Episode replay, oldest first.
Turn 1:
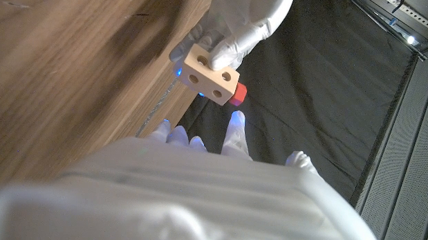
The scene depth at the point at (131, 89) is 26cm.
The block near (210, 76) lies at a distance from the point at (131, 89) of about 16cm.
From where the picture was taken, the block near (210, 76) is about 18cm away.
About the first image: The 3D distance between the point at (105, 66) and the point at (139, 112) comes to 14cm.
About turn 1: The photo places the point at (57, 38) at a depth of 14cm.
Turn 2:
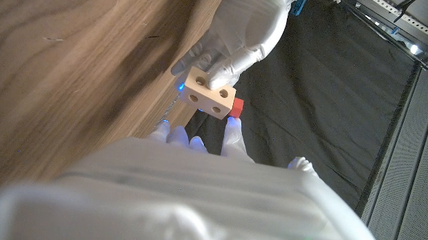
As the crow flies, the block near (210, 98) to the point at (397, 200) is 183cm.
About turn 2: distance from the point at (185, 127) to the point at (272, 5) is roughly 53cm
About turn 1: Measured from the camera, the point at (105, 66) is 19cm away.
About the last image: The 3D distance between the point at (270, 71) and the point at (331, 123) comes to 37cm.
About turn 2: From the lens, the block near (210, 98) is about 18cm away.
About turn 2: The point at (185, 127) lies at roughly 65cm from the camera.
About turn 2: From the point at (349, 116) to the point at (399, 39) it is 178cm.
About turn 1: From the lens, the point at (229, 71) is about 18cm away.
